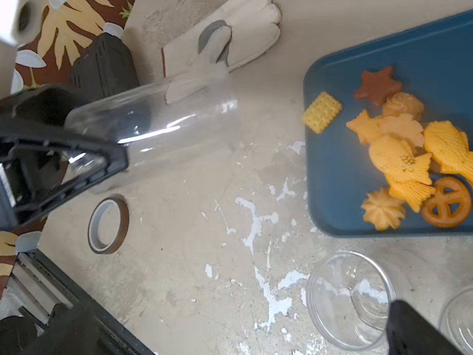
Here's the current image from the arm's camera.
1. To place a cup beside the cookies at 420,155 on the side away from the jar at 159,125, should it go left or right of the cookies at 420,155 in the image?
right
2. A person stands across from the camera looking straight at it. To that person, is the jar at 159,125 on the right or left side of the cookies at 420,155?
right
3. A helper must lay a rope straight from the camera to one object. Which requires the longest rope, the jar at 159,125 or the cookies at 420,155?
the cookies
